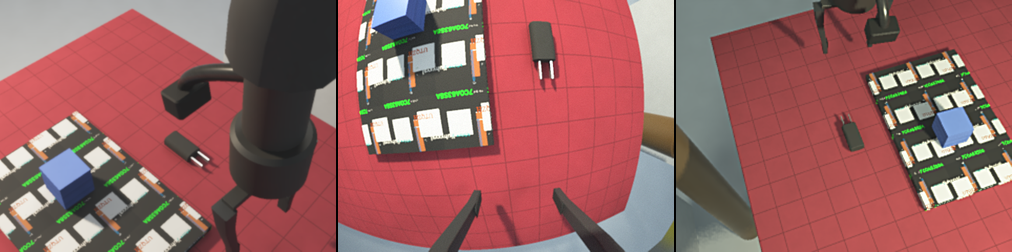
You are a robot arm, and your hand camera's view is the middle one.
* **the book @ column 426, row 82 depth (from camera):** 13.8 cm.
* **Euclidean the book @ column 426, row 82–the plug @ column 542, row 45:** 12.2 cm.
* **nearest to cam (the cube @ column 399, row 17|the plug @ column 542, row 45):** The cube.
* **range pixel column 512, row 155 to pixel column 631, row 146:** 19.3 cm.
